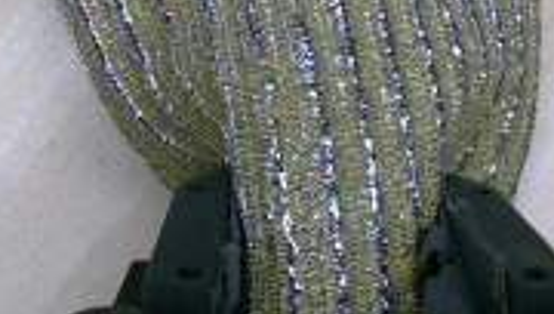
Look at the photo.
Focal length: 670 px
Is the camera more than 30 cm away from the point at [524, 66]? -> No
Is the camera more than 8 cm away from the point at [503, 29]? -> Yes
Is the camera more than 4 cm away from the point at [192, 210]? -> Yes
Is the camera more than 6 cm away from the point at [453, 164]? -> Yes
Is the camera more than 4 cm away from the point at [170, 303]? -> Yes
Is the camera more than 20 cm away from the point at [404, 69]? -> No
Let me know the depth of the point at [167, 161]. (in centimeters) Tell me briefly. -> Along the camera's viewing axis, the point at [167, 161] is 10.3 cm out.
